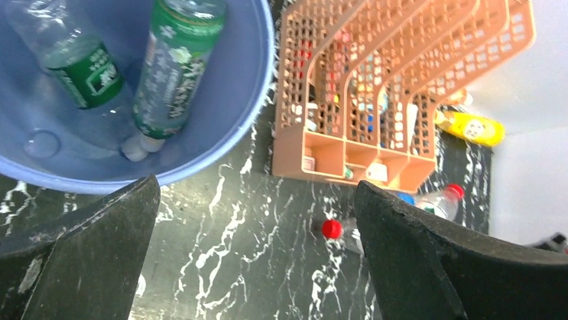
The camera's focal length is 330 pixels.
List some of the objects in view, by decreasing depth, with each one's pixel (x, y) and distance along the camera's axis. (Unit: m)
yellow bottle: [478, 129]; 0.803 m
clear plastic bottle: [345, 230]; 0.621 m

